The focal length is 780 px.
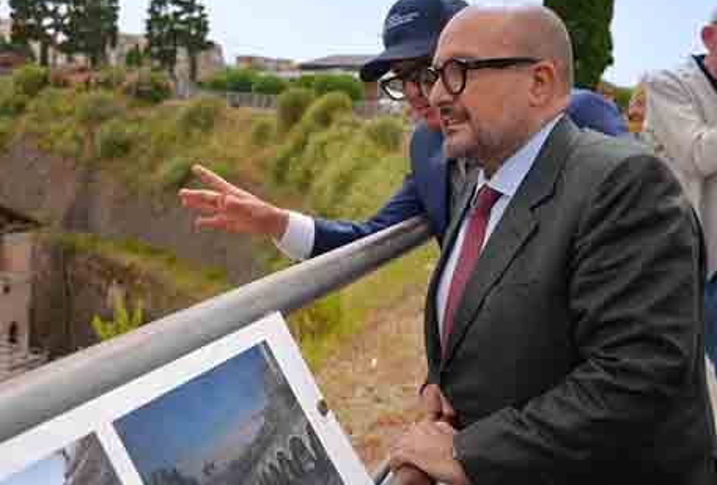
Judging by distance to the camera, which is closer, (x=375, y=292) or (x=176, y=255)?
(x=375, y=292)

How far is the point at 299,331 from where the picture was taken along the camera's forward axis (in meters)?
3.23

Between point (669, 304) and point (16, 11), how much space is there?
22.2 metres

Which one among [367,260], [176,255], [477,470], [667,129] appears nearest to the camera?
[477,470]

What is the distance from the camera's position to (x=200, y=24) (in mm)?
30998

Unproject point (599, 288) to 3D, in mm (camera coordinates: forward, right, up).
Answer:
(886, 265, -51)

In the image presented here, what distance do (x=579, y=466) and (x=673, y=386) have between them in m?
0.14

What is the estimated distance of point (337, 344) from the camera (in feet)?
11.5

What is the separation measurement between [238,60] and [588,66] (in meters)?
35.3

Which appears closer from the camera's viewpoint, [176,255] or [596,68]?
[596,68]

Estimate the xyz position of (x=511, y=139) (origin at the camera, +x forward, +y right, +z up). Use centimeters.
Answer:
(107, 21, 14)

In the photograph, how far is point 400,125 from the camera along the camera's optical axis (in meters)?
17.4

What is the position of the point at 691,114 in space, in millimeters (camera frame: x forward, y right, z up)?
(1992, 814, 316)

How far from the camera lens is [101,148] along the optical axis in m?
28.9

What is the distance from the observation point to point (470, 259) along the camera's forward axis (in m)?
1.08

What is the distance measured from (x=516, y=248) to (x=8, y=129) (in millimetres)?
25304

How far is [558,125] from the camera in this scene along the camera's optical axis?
1067 millimetres

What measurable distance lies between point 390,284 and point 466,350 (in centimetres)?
368

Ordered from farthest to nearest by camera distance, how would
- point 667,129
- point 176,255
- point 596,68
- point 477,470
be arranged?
point 176,255 > point 596,68 > point 667,129 > point 477,470

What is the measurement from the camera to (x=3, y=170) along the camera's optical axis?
24275 millimetres

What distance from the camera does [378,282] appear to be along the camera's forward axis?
14.6 feet

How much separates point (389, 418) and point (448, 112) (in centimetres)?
176
